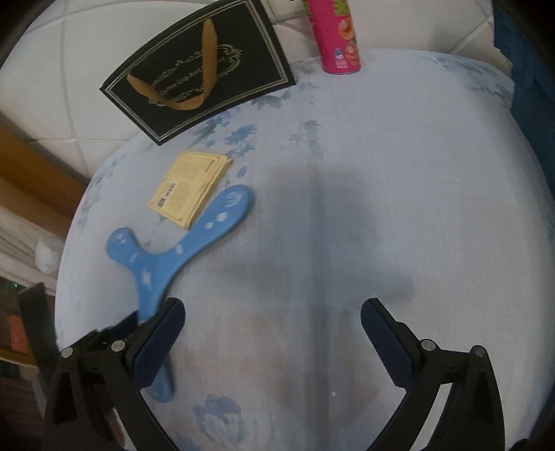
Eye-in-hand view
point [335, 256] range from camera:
172 millimetres
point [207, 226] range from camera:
220 millimetres
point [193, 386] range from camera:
169 millimetres
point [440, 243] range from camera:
143 millimetres
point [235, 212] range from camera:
210 millimetres
